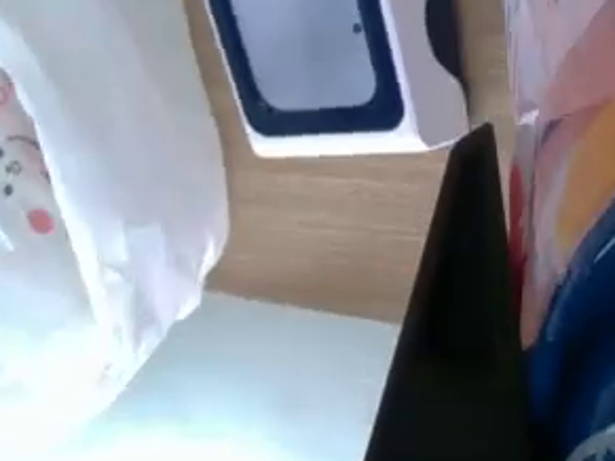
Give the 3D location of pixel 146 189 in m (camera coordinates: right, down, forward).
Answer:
(-0.071, -0.020, 0.337)

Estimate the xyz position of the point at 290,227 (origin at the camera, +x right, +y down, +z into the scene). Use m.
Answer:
(-0.008, -0.002, 0.400)

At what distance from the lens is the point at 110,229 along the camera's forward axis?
0.999 feet

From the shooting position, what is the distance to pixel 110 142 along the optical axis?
0.313m

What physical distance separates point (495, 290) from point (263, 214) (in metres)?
0.330

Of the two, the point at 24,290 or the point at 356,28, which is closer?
the point at 356,28

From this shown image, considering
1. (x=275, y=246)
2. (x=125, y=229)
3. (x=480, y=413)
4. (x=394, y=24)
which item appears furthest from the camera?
(x=275, y=246)

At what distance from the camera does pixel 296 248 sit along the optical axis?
1.323 feet

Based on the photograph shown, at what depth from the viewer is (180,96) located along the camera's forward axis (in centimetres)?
37.3

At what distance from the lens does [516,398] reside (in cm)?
7.2

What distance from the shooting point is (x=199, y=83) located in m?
0.391

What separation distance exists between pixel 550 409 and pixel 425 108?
0.684 feet

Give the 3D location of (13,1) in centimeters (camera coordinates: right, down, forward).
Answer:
(-10.7, -8.6, 27.8)

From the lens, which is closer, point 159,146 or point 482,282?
point 482,282

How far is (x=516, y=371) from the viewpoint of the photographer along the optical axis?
74 mm

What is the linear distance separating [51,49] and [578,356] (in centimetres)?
26.4

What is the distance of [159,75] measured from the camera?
35.7 centimetres

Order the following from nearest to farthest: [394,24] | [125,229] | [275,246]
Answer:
1. [394,24]
2. [125,229]
3. [275,246]

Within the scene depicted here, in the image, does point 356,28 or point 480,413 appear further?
point 356,28

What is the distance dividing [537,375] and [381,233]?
0.954 feet

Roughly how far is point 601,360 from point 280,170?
0.330 m

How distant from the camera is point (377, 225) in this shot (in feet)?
1.193
